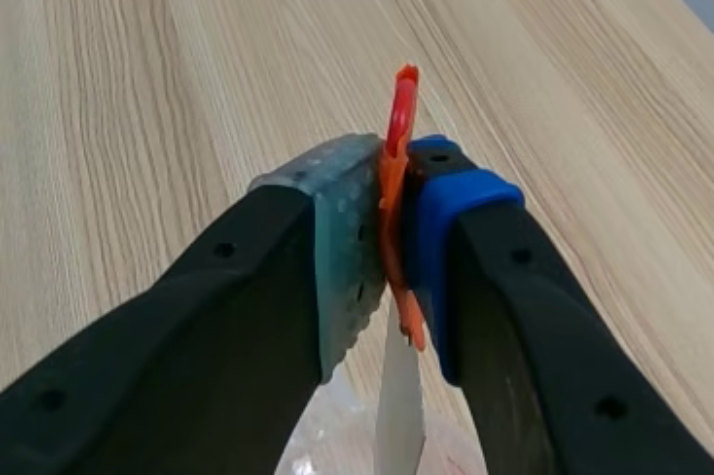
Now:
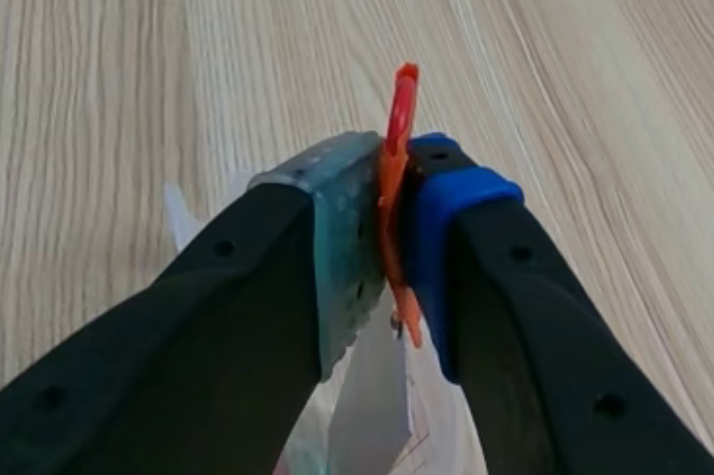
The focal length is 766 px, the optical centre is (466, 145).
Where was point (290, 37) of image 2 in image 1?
hidden
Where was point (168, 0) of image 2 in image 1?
[206, 171]
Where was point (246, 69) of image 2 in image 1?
hidden
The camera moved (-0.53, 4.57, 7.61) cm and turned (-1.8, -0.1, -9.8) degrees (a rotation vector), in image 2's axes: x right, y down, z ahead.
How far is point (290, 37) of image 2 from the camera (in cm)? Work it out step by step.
Same point in image 1: hidden, so can't triangulate
Depth by eye ≈ 37.5 cm
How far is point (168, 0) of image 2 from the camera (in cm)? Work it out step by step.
Same point in image 1: (206, 171)
Lens distortion: small
With the camera's turn undone = (206, 171) rotated by (1.8, 0.1, 9.8) degrees = (209, 103)
Parallax in y = 103 - 0 = 103 px
Pixels from centre = 103 - 145 = -42 px
Depth = (focal length × move down - pixels from centre × move ahead) / parallax = (766 × 4.57 - (-42) × 7.61) / 103 = (3500.62 - (-319.62)) / 103 = 3820.24 / 103 = 37.1 cm
